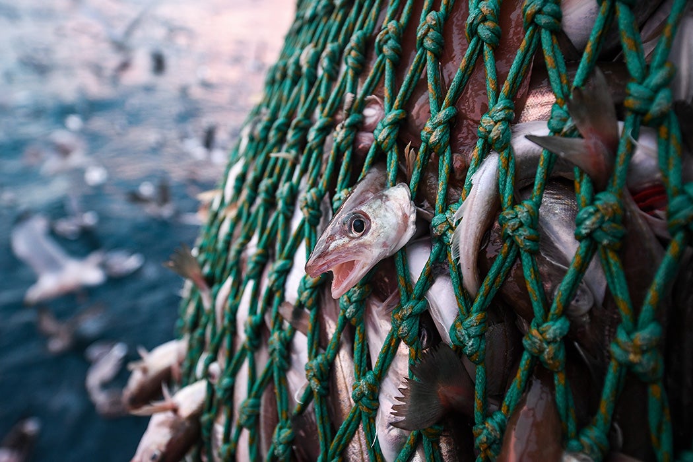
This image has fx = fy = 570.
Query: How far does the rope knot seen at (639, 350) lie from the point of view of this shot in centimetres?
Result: Roughly 38.6 cm
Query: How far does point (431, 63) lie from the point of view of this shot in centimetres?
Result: Roughly 51.3 cm
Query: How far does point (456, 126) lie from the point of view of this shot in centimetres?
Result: Roughly 49.9 cm
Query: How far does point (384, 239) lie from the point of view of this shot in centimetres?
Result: Roughly 49.8 cm
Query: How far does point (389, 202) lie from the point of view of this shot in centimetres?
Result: Roughly 50.4 cm
